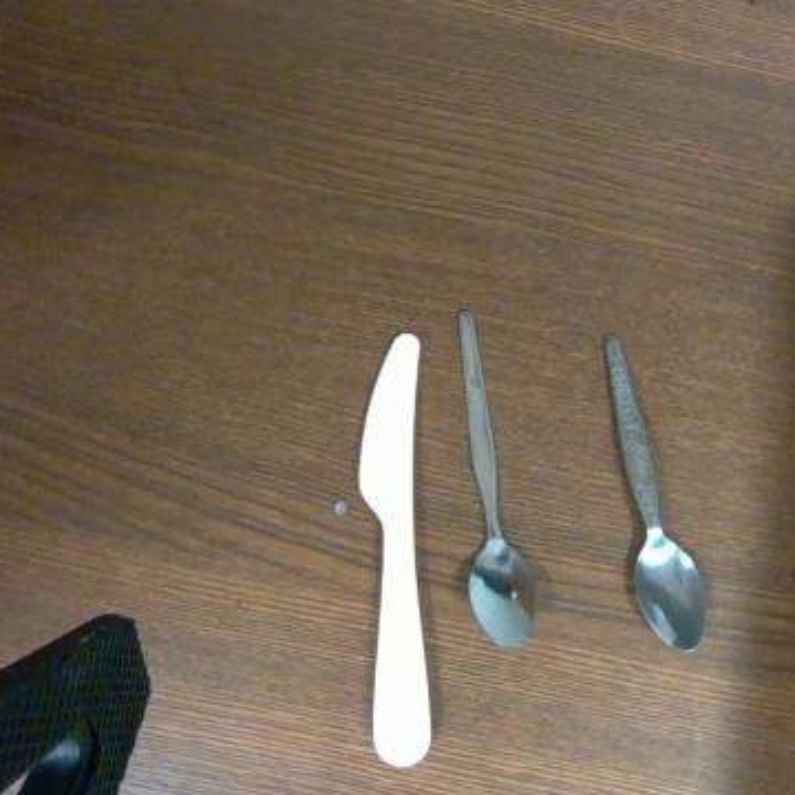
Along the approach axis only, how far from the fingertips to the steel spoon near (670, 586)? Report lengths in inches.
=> ~6.4 inches.
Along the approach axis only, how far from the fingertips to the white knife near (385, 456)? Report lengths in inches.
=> ~7.6 inches.
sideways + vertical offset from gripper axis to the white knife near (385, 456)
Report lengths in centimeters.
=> 4.3 centimeters to the left / 8.3 centimeters down.
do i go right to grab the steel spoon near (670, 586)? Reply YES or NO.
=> YES.
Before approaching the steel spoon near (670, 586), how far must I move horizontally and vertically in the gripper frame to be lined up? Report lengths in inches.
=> 3.0 inches to the right / 5.1 inches down.
